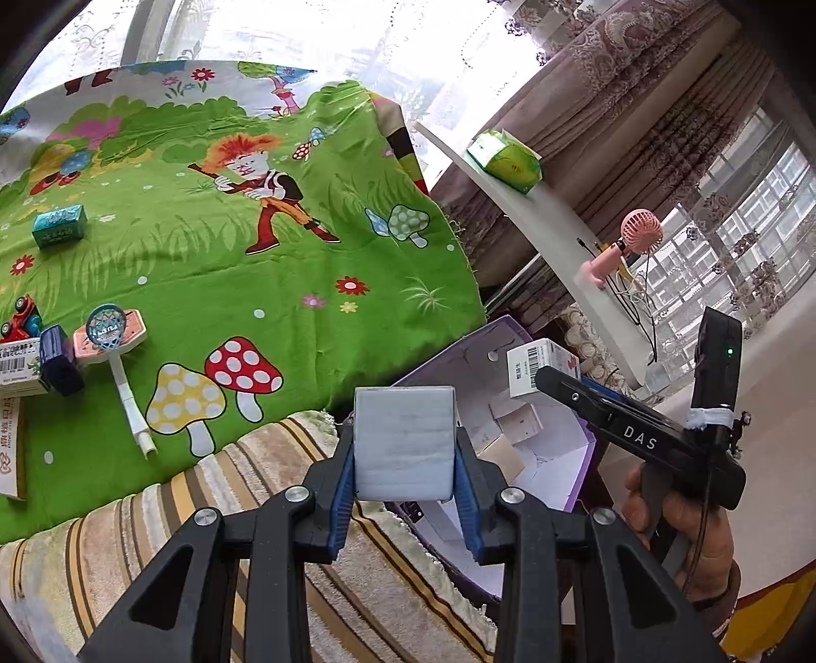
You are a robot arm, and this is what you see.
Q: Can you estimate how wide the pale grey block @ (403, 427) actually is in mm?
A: approximately 34 millimeters
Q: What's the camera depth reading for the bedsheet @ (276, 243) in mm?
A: approximately 305 millimeters
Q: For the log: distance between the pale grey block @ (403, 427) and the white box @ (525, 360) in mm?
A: approximately 160 millimeters
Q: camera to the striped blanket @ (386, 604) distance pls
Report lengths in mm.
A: approximately 115 millimeters
